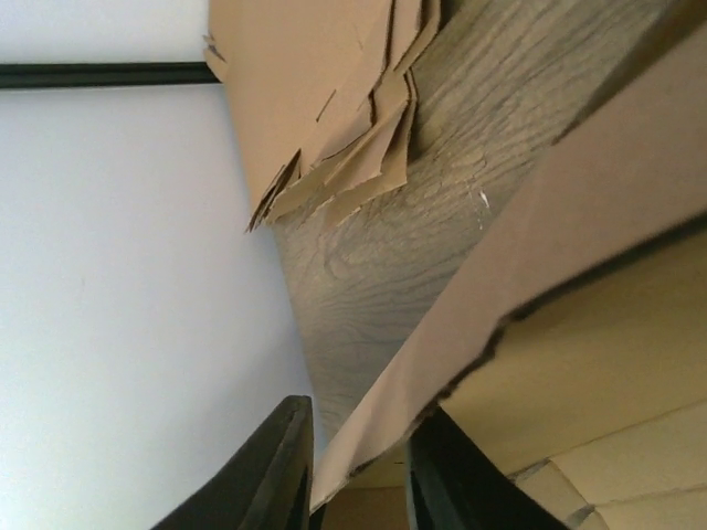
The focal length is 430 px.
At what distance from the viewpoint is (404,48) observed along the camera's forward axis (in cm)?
24.9

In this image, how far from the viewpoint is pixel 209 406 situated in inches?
27.67

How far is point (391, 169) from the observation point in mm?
288

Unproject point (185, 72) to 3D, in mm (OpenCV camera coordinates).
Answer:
(-303, -352, 780)

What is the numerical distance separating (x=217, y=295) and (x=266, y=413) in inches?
8.64

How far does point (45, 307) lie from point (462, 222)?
65.7 centimetres

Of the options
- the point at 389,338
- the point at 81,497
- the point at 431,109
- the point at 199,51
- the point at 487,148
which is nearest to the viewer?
the point at 487,148

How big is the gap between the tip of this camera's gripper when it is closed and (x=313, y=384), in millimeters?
616

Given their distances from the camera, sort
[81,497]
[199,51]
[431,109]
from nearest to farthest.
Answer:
[431,109] < [81,497] < [199,51]

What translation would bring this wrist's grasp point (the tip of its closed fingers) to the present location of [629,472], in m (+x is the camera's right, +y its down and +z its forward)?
(0.130, 0.063, 0.106)

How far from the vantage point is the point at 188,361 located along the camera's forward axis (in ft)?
2.318

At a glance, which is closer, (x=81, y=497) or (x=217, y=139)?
(x=81, y=497)

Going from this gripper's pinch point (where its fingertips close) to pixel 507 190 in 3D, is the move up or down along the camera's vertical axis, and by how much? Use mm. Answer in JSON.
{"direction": "up", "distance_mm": 75}

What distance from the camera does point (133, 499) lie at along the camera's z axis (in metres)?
0.633

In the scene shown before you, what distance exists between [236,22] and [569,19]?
58.2cm

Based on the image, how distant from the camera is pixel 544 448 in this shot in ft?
0.688

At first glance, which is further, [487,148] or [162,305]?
[162,305]

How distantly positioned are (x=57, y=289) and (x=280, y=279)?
34.8cm

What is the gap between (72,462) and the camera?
61.5 cm

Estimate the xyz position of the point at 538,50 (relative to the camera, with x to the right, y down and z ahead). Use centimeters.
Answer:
(8.8, -10.1, 20.0)

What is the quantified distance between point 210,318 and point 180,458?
8.81 inches

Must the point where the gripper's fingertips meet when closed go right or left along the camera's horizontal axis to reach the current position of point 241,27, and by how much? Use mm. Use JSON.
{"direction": "left", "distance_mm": 161}

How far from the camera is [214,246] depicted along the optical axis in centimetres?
76.2

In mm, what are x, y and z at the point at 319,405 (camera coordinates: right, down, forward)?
(-50, 222, 677)

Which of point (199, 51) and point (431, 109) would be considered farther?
point (199, 51)

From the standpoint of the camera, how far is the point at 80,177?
70.1 cm

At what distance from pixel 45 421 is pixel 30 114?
0.482 m
